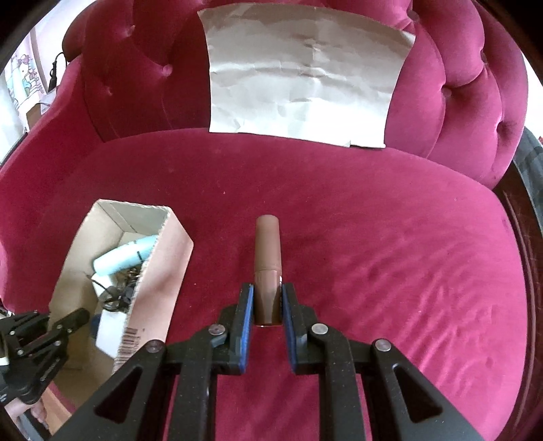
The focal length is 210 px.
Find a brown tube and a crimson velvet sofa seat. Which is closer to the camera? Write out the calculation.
Brown tube: at (268, 273), depth ≈ 12.2 cm
Crimson velvet sofa seat: at (400, 245), depth ≈ 20.9 cm
Depths: 12.2 < 20.9
Closer: brown tube
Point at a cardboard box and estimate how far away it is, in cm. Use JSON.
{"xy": [104, 228], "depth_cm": 19.4}
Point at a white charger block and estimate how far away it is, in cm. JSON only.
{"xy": [112, 322], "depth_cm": 15.1}
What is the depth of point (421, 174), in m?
0.266
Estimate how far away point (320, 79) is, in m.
0.250
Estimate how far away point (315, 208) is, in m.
0.239
